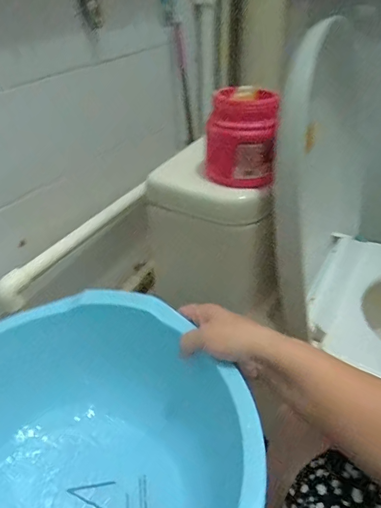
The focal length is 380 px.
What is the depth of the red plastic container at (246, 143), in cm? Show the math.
Endpoints: (241, 86), (241, 188)
Real size ≈ 13.4 cm
Size in pixels = 188 - 86 = 102 px
Distance = focal length × real size / size in pixels = 380 × 13.4 / 102 = 49.9 cm
